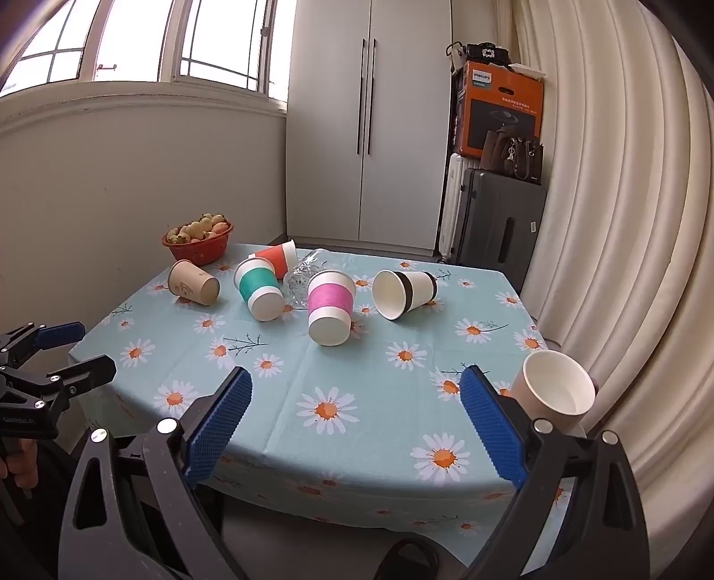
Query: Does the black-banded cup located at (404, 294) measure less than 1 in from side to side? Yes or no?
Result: No
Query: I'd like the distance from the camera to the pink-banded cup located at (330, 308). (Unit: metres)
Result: 0.350
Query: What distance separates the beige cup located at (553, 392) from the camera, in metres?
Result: 0.238
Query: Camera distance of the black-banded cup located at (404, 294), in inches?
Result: 15.4
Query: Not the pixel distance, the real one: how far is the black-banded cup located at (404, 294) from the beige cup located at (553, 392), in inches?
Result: 9.7
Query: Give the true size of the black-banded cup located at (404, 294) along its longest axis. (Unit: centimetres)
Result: 10.6
